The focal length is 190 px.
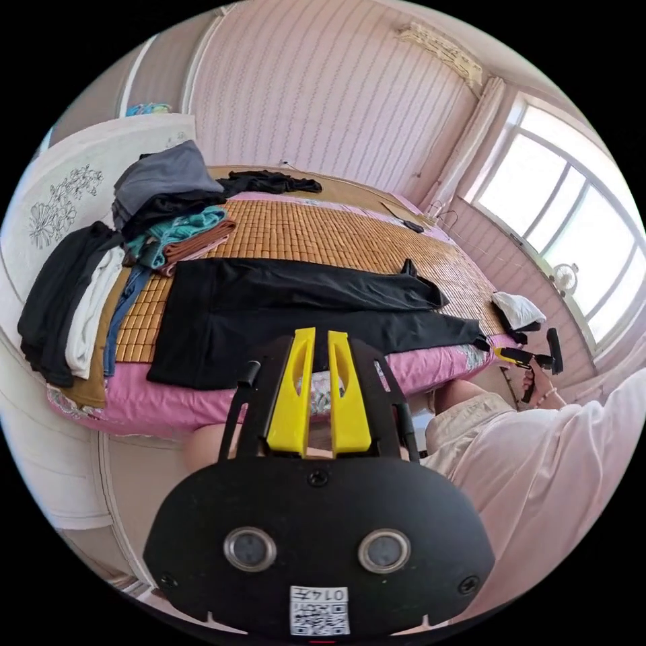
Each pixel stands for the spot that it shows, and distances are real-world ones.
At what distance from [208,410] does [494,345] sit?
1.09 metres

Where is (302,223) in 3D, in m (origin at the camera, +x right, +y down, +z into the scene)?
(-0.112, -0.490, 0.794)

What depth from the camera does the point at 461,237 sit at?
5.817ft

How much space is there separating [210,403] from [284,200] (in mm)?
1091

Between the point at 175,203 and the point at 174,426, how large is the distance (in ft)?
1.71

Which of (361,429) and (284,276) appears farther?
(284,276)

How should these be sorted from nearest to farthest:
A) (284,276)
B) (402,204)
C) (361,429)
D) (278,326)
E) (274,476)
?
(274,476)
(361,429)
(278,326)
(284,276)
(402,204)

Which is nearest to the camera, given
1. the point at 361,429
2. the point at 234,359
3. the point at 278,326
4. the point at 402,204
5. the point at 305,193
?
the point at 361,429

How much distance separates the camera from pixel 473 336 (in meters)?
0.61

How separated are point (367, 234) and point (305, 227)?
0.33 metres

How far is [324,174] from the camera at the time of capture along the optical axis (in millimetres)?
1701

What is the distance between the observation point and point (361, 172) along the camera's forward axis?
5.672 feet

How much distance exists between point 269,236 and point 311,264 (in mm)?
237

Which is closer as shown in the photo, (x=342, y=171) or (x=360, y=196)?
(x=360, y=196)

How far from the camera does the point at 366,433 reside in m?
0.07

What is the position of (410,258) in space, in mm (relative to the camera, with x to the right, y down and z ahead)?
(435, -366, 884)

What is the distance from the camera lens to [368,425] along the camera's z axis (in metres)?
0.07

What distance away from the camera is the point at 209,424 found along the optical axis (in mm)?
319

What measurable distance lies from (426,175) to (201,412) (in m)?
3.02

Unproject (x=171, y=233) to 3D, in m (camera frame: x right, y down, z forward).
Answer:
(-0.420, -0.258, 0.368)

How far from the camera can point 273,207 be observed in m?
0.84

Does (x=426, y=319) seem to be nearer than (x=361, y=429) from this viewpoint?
No

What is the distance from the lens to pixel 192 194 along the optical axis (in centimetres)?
34.4
